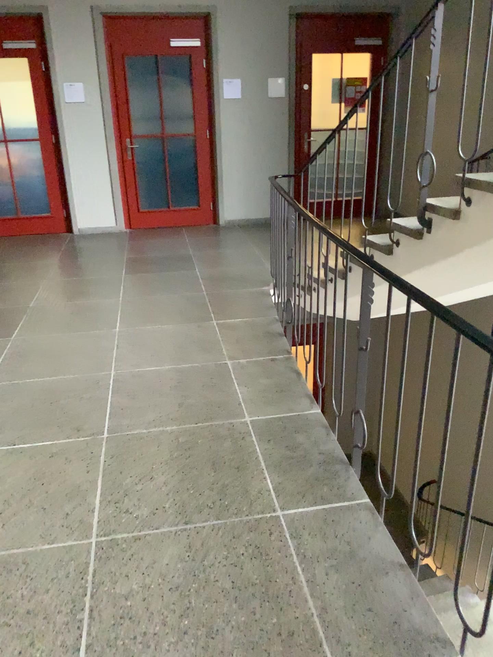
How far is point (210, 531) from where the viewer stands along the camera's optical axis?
6.53 ft

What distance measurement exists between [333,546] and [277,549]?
20cm

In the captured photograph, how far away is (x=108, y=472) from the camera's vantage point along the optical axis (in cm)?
232

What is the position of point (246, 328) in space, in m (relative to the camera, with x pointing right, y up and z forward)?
(0.01, -0.05, 3.78)

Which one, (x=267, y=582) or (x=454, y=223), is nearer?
(x=267, y=582)

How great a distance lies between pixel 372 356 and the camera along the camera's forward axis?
6.74 feet

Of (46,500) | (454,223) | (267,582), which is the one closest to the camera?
(267,582)

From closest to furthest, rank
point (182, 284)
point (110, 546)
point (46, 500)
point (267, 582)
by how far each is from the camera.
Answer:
point (267, 582) < point (110, 546) < point (46, 500) < point (182, 284)

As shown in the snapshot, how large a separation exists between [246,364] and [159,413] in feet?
2.30

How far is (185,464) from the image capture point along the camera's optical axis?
2369mm

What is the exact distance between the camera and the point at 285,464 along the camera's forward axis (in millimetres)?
2354

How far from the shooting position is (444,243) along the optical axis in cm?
289

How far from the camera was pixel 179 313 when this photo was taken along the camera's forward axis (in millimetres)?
4074

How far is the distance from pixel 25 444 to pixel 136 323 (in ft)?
4.91

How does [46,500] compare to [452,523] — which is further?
[46,500]

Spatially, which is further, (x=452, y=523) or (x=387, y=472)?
(x=387, y=472)

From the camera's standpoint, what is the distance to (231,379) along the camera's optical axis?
308 centimetres

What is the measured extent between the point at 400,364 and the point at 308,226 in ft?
5.29

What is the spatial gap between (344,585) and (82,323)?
2.75m

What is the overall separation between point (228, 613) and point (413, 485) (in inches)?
27.7

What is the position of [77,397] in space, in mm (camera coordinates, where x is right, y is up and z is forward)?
(-900, -409, 2912)

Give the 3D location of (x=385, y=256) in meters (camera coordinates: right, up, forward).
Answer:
(0.85, 0.40, 3.33)

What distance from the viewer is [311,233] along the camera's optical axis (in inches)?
127
